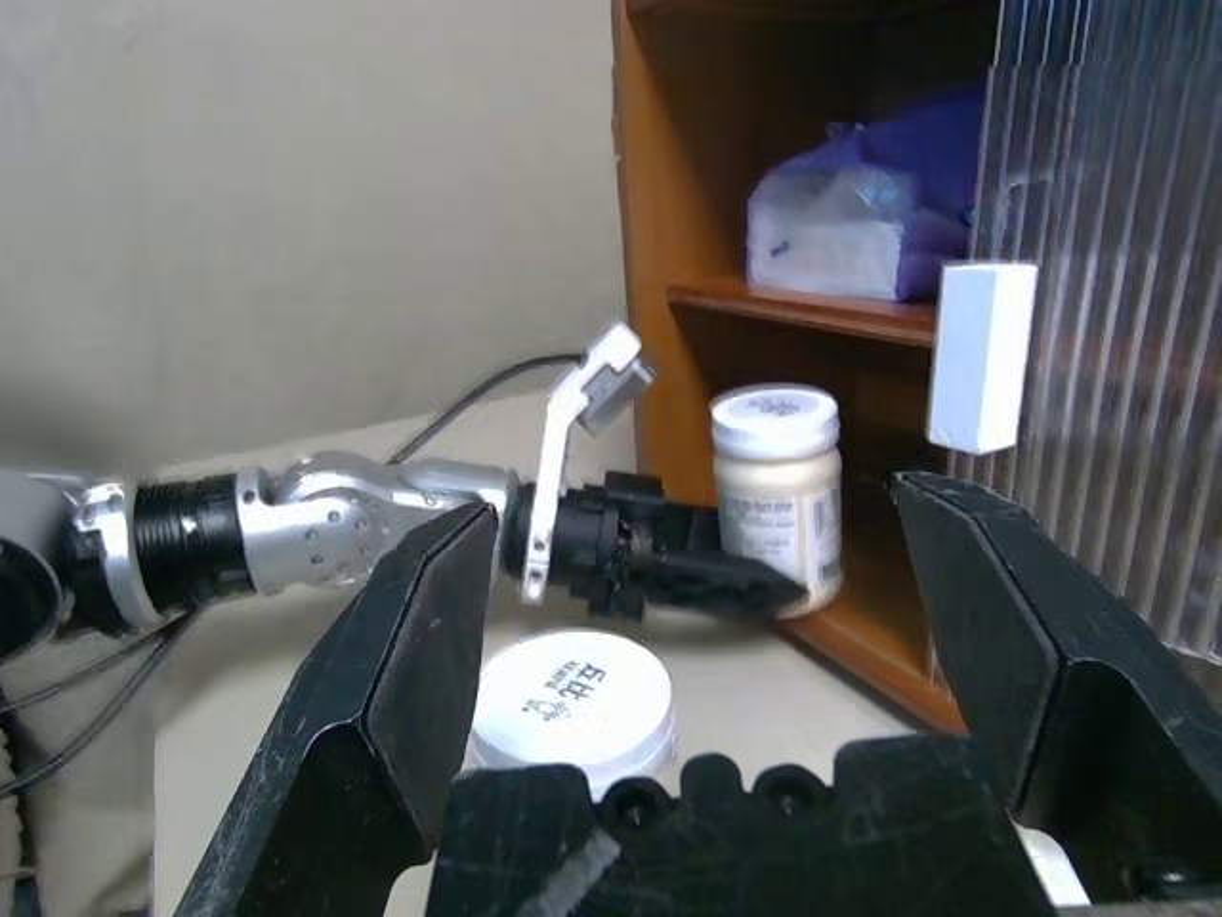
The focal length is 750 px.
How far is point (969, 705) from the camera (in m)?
0.09
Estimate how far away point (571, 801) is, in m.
0.06
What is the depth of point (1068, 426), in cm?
21.3
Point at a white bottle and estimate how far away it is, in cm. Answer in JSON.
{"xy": [774, 430], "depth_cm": 29.8}
